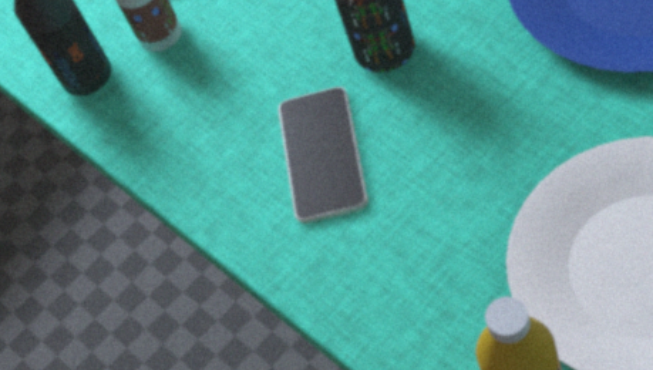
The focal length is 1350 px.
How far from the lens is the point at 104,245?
2415 mm

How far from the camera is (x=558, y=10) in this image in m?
1.326

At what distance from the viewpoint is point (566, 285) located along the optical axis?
1171mm

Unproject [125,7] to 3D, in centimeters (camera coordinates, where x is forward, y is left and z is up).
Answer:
(137.2, 20.5, 18.1)

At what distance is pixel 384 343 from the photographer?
118.7 centimetres

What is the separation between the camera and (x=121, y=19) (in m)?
1.467

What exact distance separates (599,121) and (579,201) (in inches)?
3.66

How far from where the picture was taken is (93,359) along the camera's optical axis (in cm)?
229.5

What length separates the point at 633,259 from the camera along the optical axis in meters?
1.171

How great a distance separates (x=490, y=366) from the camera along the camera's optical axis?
99.9cm

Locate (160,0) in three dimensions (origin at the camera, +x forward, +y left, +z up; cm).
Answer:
(138.1, 17.1, 18.9)
